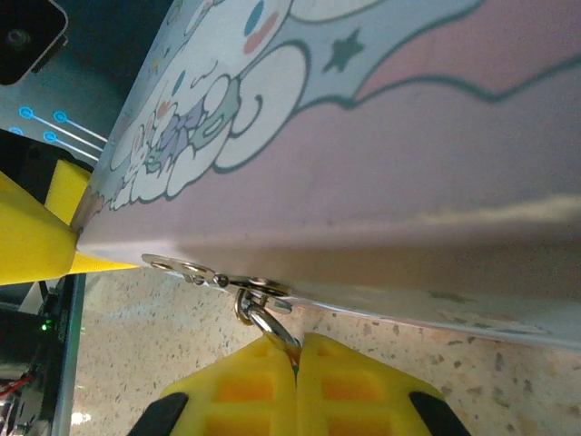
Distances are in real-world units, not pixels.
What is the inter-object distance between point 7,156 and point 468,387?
20.2cm

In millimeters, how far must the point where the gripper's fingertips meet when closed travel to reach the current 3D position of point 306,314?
37

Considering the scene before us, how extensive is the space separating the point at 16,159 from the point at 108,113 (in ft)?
1.517

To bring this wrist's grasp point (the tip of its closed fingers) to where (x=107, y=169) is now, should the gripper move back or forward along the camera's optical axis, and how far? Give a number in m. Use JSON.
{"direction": "forward", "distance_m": 0.027}

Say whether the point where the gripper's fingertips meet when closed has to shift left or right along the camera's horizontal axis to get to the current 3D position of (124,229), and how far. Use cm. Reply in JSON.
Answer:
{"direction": "left", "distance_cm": 3.8}

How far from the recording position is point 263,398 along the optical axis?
71 mm

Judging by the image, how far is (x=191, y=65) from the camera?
8.9 centimetres

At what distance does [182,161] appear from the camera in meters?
0.065

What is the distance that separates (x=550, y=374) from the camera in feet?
0.240

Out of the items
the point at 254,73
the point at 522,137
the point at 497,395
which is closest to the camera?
the point at 522,137

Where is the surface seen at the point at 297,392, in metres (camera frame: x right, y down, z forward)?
(0.001, 0.031, 0.064)

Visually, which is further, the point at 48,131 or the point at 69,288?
the point at 48,131

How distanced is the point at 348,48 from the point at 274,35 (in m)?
0.022

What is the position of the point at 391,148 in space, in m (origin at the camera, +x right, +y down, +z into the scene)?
(0.008, -0.006, 0.028)

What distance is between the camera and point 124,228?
77 millimetres

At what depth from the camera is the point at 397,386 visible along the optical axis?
0.215 ft

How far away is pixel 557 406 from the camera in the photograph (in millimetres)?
70

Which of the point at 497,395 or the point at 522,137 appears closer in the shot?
the point at 522,137

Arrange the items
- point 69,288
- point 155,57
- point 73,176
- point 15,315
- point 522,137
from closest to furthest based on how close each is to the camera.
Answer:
point 522,137
point 155,57
point 73,176
point 15,315
point 69,288

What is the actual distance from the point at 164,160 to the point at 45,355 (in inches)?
14.35

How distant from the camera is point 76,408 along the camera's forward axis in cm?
25.7

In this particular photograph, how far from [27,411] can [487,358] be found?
39.0 cm

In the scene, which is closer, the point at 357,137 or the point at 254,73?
the point at 357,137

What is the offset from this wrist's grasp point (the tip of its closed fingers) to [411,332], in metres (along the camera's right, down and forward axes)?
(0.032, -0.004, 0.005)

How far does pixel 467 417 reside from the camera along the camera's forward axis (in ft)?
0.264

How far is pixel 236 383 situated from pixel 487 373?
0.057 metres

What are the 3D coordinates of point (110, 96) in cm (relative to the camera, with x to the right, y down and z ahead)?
(-28.9, -19.9, 56.0)
